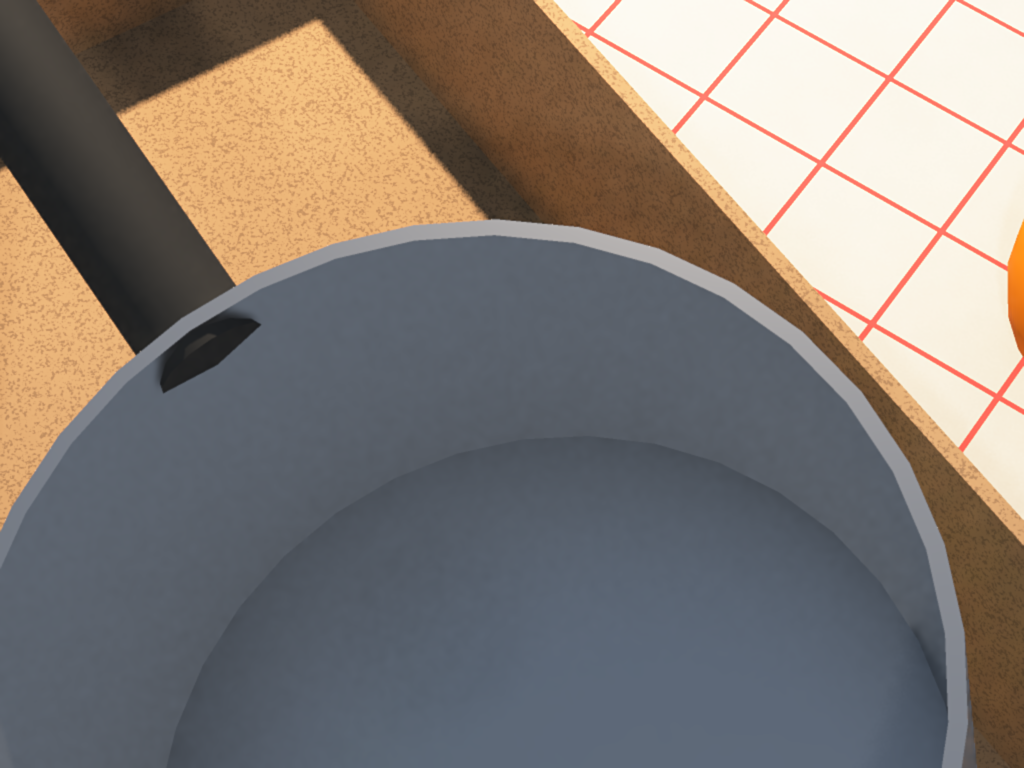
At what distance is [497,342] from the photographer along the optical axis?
502 millimetres

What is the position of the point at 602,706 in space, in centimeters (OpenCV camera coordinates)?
(1.8, 6.3, 52.1)

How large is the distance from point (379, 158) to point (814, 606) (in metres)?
0.228

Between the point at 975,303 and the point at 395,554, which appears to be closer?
the point at 395,554

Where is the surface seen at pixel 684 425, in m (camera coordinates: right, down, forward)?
(0.034, 0.008, 0.522)

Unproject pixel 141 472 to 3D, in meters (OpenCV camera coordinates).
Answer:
(-0.068, 0.016, 0.486)

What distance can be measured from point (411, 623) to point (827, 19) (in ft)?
0.922

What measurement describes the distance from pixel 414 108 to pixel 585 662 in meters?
0.230

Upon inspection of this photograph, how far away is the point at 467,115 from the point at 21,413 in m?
0.143

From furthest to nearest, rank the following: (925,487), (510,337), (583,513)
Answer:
(925,487) > (583,513) > (510,337)

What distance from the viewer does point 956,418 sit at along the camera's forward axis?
2.219 ft

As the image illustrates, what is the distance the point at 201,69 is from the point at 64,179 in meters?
0.240

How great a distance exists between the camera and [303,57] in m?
0.718

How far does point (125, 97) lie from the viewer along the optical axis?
0.705 m

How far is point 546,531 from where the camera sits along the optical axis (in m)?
0.537

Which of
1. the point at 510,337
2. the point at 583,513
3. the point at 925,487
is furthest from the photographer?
the point at 925,487

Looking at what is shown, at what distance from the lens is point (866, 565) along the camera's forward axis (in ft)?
1.702

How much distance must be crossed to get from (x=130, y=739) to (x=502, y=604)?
0.078m

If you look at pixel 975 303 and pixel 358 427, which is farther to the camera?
pixel 975 303

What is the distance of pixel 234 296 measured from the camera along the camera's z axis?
468 mm

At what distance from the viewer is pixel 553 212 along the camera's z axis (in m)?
0.685

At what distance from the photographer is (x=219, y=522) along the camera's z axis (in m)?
0.519
